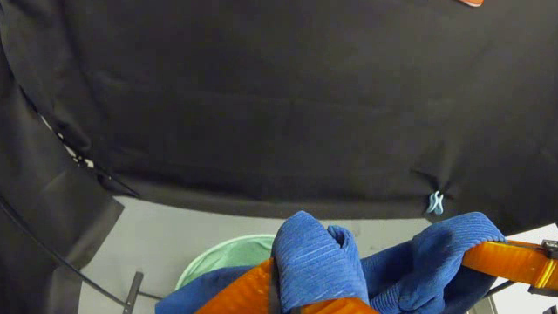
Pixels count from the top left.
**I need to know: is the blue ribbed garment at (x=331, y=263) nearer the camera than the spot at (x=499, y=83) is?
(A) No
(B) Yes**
B

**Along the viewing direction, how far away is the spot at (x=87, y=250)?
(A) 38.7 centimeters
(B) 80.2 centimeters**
B

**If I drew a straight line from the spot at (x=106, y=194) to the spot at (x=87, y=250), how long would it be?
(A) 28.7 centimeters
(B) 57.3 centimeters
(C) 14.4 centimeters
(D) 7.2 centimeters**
A

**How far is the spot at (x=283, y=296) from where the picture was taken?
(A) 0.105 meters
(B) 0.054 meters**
A

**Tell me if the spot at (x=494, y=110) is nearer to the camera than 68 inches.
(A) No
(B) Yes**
B

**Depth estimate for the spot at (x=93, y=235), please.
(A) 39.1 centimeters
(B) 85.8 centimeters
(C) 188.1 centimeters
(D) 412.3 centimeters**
B

